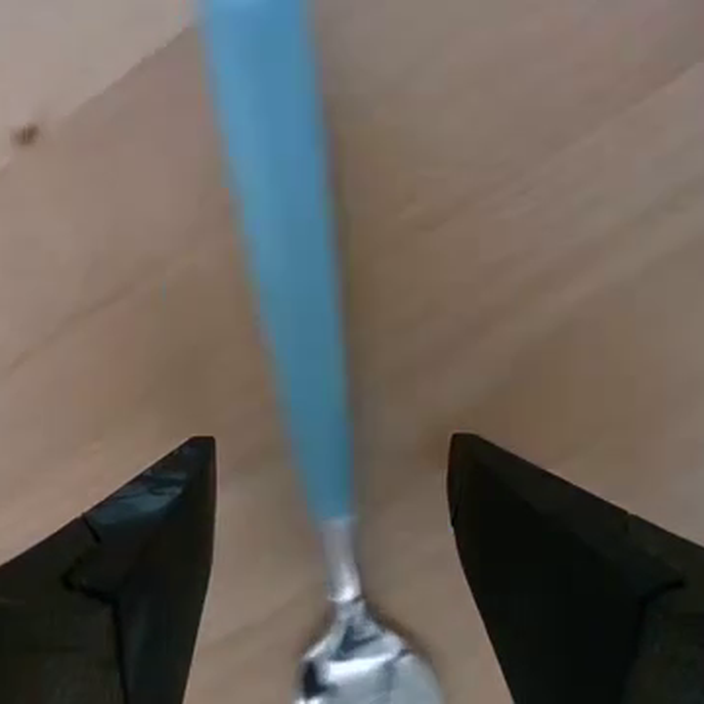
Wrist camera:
Test item: indicate whether the light-blue handle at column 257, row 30 is located left or right of the gripper. left
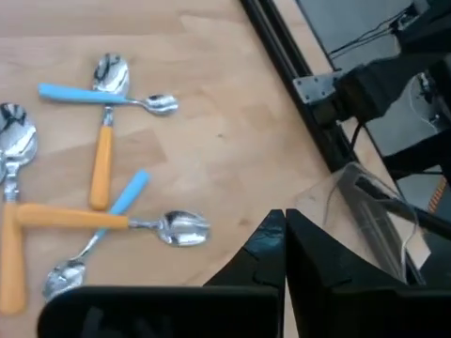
Test item: indicate whether the orange handle at column 101, row 178 is located left or right of the gripper. left
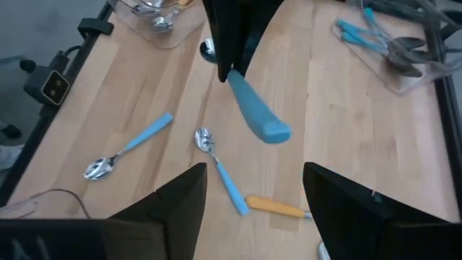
Test item: indicate whether the silver-bowled spoon at column 98, row 170 is located left or right of the gripper. left
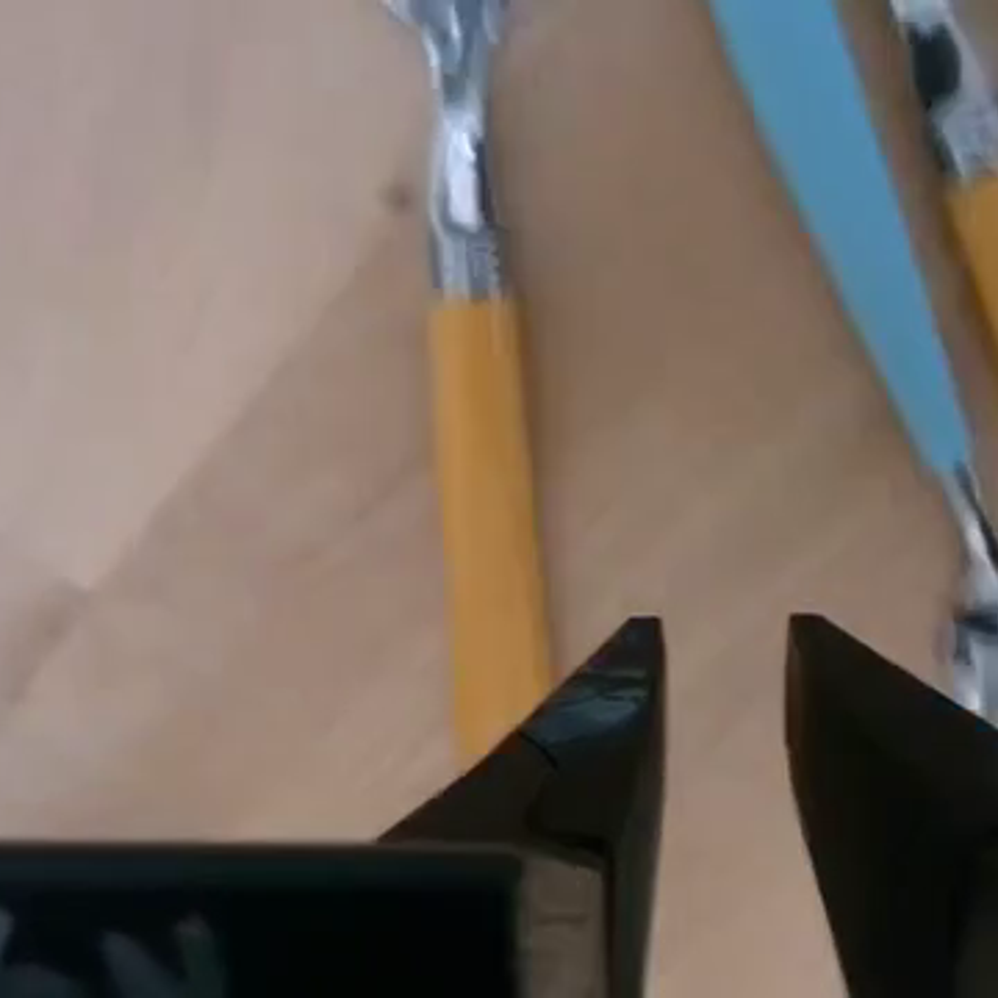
Test item: indicate whether the light-blue handle at column 852, row 178 is located left or right of the gripper. right
